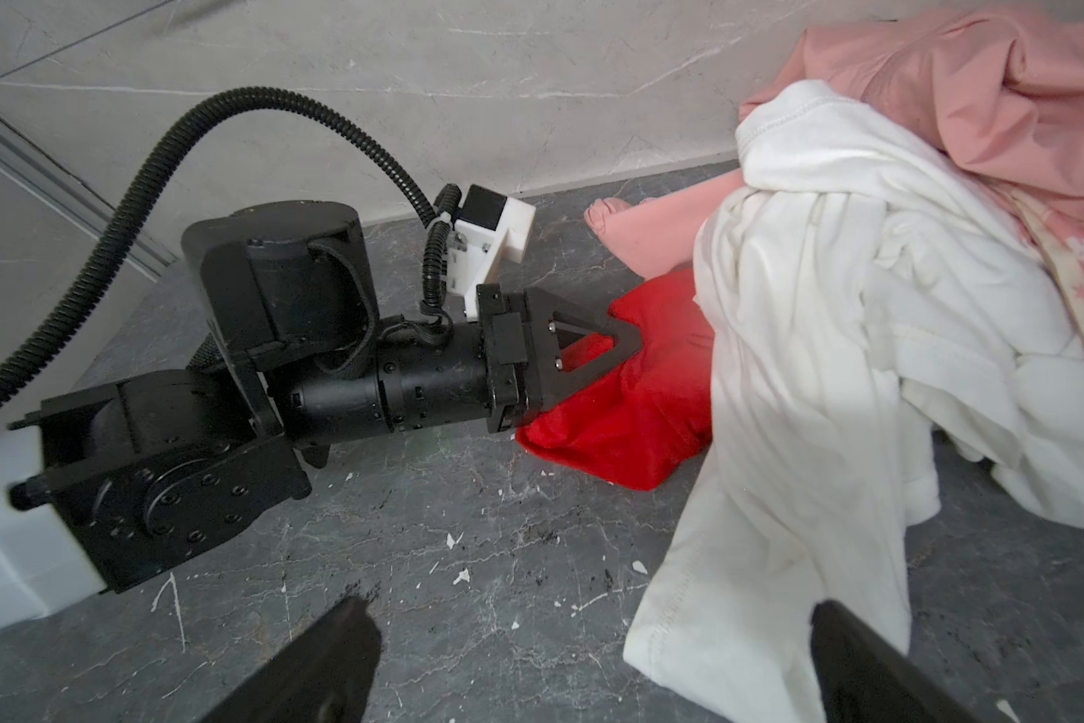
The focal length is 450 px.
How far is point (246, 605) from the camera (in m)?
0.31
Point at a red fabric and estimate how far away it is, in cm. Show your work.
Pixel: (626, 428)
Edge pixels: (587, 472), (702, 316)
Size in the image = √((702 − 587)² + (472 − 316)²) = 194 px
Actual size ≈ 11.6 cm
Distance from the camera = focal length × actual size / size in the image = 450 × 11.6 / 194 = 26.9 cm
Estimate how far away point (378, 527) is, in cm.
31.2
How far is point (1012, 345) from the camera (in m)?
0.18
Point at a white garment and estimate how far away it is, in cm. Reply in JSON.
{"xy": [886, 315], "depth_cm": 17.9}
